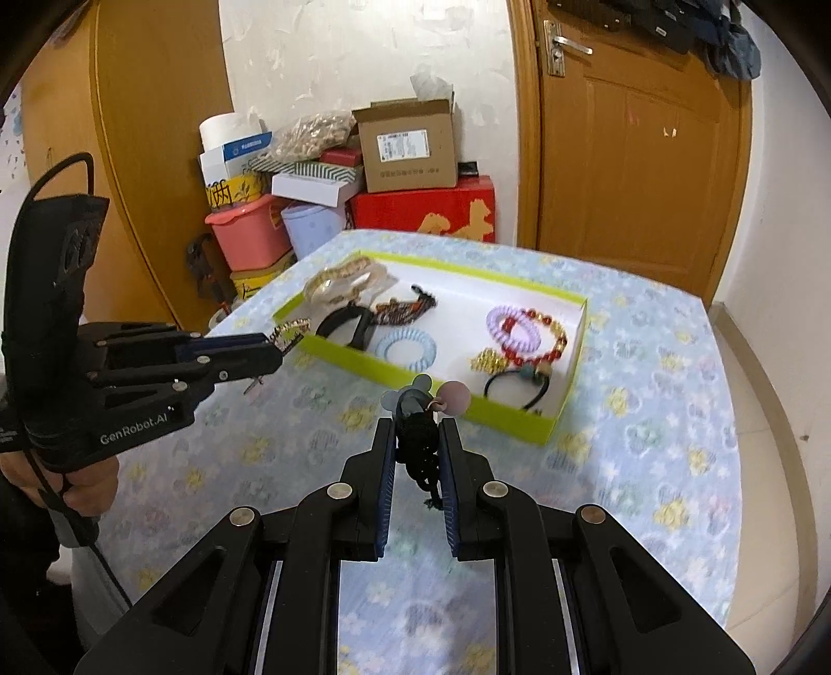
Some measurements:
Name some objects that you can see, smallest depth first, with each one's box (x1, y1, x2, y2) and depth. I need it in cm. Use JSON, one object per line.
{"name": "black cord bracelet", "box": [484, 362, 551, 411], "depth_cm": 23.4}
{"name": "red beaded bracelet", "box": [502, 309, 568, 367], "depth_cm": 25.6}
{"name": "purple coil bracelet", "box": [486, 306, 541, 355], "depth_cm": 26.5}
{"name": "gold hair claw", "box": [471, 348, 509, 375], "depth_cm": 26.6}
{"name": "light blue coil bracelet", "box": [375, 327, 437, 373], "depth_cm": 28.8}
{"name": "white shallow box", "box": [274, 251, 587, 444], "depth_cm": 34.0}
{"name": "brown cardboard box", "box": [353, 99, 457, 193], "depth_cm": 69.6}
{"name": "red box", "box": [319, 147, 363, 167], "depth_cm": 69.8}
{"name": "white shallow box", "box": [272, 173, 364, 208], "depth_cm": 71.4}
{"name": "red box", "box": [350, 176, 495, 243], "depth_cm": 79.1}

